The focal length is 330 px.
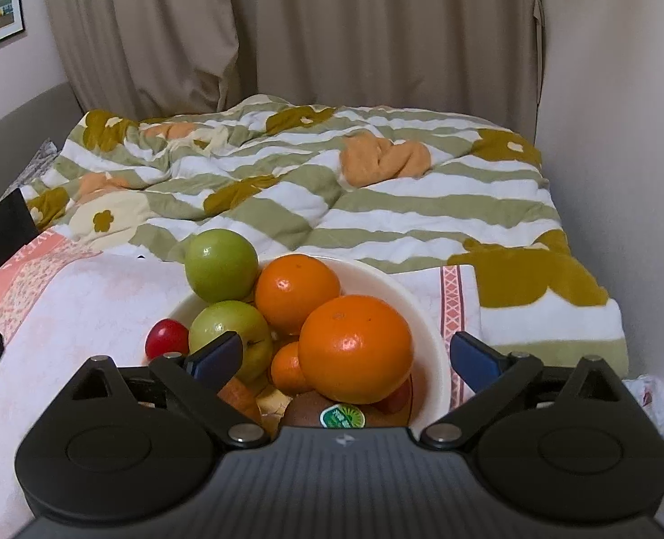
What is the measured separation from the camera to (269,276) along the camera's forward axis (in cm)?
22.2

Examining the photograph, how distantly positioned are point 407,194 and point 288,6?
0.91m

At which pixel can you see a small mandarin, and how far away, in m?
(290, 368), 0.182 m

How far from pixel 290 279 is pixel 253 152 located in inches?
30.77

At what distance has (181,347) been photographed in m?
0.20

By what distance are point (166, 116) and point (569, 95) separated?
1533mm

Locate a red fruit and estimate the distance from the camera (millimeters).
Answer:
(166,338), 198 millimeters

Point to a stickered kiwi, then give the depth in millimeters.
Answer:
(339, 413), 154 millimeters

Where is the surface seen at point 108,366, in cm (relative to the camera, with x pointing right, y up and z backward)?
(-6.4, -2.8, -7.7)

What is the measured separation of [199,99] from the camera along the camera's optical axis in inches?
47.95

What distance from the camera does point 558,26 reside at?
0.62 metres

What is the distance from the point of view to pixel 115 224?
710 millimetres

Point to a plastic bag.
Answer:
[645,392]

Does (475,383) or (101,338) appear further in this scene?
(101,338)

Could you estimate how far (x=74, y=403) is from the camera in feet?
0.18

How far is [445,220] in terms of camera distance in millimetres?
604

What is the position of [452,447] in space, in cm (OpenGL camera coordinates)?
(2.2, -3.4, -5.4)

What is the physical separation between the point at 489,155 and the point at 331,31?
0.76 m

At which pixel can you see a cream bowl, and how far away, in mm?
(423,320), 204 mm

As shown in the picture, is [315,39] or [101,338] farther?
[315,39]

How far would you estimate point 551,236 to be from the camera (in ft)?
1.55

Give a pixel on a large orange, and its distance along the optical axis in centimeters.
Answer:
[355,347], 14.4 centimeters
